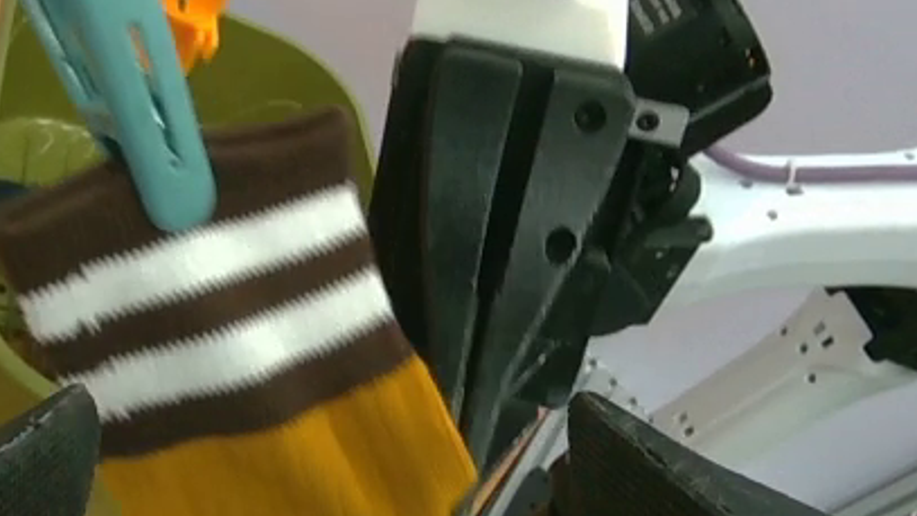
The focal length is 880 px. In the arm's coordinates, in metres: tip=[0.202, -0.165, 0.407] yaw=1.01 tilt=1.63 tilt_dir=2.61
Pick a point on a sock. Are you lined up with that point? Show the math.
Sock: at (276, 512)
Spot straight below the gripper: below the image
Gap right in the image: about 0.013 m
Gap up in the image: about 0.009 m
Image right, in the arm's axes = (cos(yaw), sin(yaw)) = (cos(1.01), sin(1.01)) = (0.532, 0.847)
Image up, in the arm's axes = (-sin(yaw), cos(yaw)) = (-0.847, 0.532)
Move = gap right * image right + gap up * image up = 0.013 * (0.532, 0.847) + 0.009 * (-0.847, 0.532) = (-0.001, 0.016) m
Goal = tip + move = (0.202, -0.165) + (-0.001, 0.016) = (0.201, -0.149) m
Distance to move = sqrt((-0.001)^2 + 0.016^2) = 0.016 m
Lined up (within 0.02 m)? 0.016 < 0.02, so yes
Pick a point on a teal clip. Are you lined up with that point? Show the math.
Teal clip: at (129, 59)
Spot straight below the gripper: below the image
Gap right in the image: about -0.050 m
Gap up in the image: about 0.038 m
Image right, in the arm's axes = (cos(yaw), sin(yaw)) = (cos(1.01), sin(1.01)) = (0.532, 0.847)
Image up, in the arm's axes = (-sin(yaw), cos(yaw)) = (-0.847, 0.532)
Move = gap right * image right + gap up * image up = -0.050 * (0.532, 0.847) + 0.038 * (-0.847, 0.532) = (-0.059, -0.022) m
Goal = tip + move = (0.202, -0.165) + (-0.059, -0.022) = (0.143, -0.187) m
Distance to move = sqrt((-0.059)^2 + (-0.022)^2) = 0.063 m
Lined up (within 0.02 m)? 0.063 >= 0.02, so no
